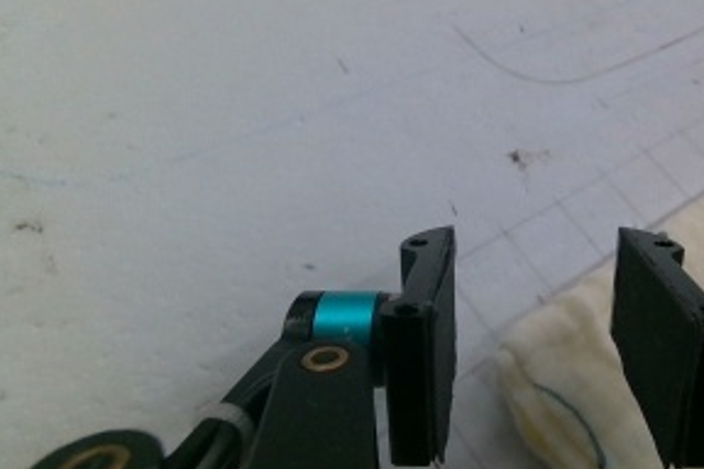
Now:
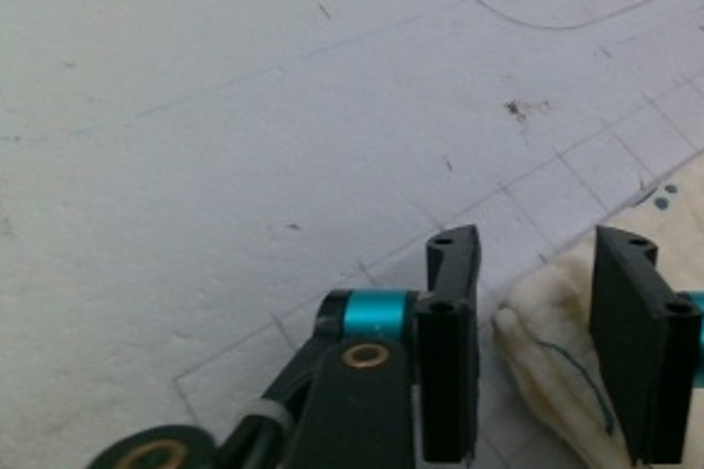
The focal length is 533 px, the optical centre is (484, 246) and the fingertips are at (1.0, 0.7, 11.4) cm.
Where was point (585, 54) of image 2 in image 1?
[584, 107]
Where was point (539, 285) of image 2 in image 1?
[537, 325]
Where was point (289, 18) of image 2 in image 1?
[310, 72]
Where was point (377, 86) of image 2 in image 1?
[389, 136]
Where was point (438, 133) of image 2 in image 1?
[445, 180]
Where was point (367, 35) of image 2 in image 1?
[381, 88]
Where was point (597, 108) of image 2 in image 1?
[594, 157]
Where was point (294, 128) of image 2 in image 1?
[312, 174]
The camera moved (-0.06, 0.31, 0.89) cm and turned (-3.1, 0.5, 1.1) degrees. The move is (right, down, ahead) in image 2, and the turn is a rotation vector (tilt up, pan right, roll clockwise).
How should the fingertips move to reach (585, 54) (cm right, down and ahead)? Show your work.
In image 1: (584, 107)
Lens distortion: small
Without the rotation = (584, 107) rotated by (3.1, -0.5, -1.1) degrees = (578, 74)
Disparity in y = 74 − 54 = 20 px
Pixels from centre = 74 − 246 = -172 px
Depth = (focal length × move down − pixels from centre × move ahead) / disparity = (533 × 0.31 − (-172) × 0.89) / 20 = (165.23 − (-153.08)) / 20 = 318.31 / 20 = 15.9 cm
Right of the camera = (x − centre x) × depth / focal length = (585 − 484) × 15.9 / 533 = 3.0 cm
Down from the camera = (y − centre y) × depth / focal length = (54 − 246) × 15.9 / 533 = -5.7 cm
Offset = (right, down, depth) − fingertips = (3.0, -5.7, 15.9) − (1.0, 0.7, 11.4) = (2.0, -6.4, 4.5) cm
Would closing now pinch that exact spot? no
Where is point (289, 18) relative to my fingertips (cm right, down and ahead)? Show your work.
In image 1: (310, 72)
Lens distortion: small
Without the rotation = (310, 72) rotated by (3.1, -0.5, -1.1) degrees = (298, 42)
Disparity in y = 42 − 18 = 24 px
Pixels from centre = 42 − 246 = -204 px
Depth = (focal length × move down − pixels from centre × move ahead) / disparity = (533 × 0.31 − (-204) × 0.89) / 24 = (165.23 − (-181.56)) / 24 = 346.79 / 24 = 14.4 cm
Right of the camera = (x − centre x) × depth / focal length = (289 − 484) × 14.4 / 533 = -5.3 cm
Down from the camera = (y − centre y) × depth / focal length = (18 − 246) × 14.4 / 533 = -6.2 cm
Offset = (right, down, depth) − fingertips = (-5.3, -6.2, 14.4) − (1.0, 0.7, 11.4) = (-6.3, -6.9, 3.0) cm
Would closing now pinch that exact spot? no
